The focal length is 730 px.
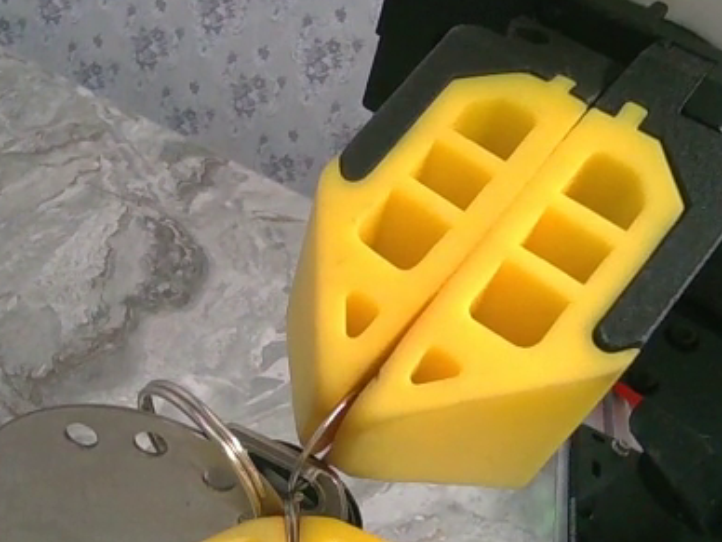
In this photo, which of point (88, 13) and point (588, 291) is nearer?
point (588, 291)

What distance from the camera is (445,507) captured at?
45.8 cm

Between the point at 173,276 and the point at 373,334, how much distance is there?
44.6 cm

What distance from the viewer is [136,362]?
17.46 inches

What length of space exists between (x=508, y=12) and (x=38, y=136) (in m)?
0.546

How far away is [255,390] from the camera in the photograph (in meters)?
0.469

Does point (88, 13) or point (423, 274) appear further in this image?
point (88, 13)

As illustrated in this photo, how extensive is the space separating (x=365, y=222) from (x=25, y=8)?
2.586ft

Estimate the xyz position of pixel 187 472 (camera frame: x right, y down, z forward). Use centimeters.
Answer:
(-2.6, 3.0, 10.6)

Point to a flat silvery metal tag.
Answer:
[26, 522]

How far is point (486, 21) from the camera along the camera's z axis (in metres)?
0.143

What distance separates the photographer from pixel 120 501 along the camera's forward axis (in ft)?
0.362

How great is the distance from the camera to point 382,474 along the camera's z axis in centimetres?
10.5

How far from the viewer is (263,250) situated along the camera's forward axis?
59.2 centimetres

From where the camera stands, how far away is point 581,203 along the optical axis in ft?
0.385

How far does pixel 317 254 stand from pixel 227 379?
0.377 m

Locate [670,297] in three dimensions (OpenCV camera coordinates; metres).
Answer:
(0.041, 0.004, 0.102)

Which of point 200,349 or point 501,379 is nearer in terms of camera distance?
point 501,379

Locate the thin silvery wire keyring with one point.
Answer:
[213,434]
